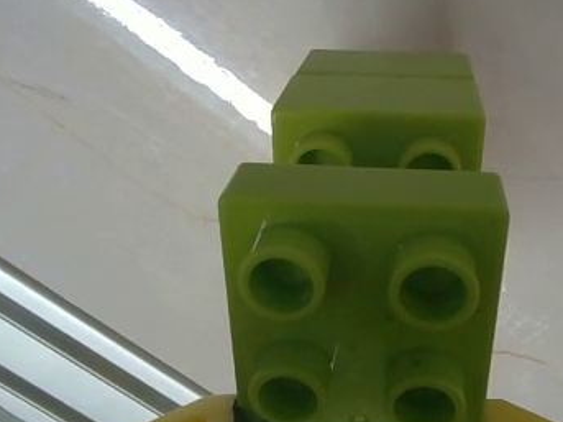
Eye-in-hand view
Is it point column 40, row 253 or point column 425, row 334 that's closer to the camera? -> point column 425, row 334
Work out how far the long lime brick near column 361, row 366 is from the camera's viewpoint. Give it in centimetres. -> about 8.0 centimetres
Estimate how far point column 327, row 115 lies from the long lime brick near column 361, row 366 in the physical scene. Give it in centimetres. -> about 3.9 centimetres
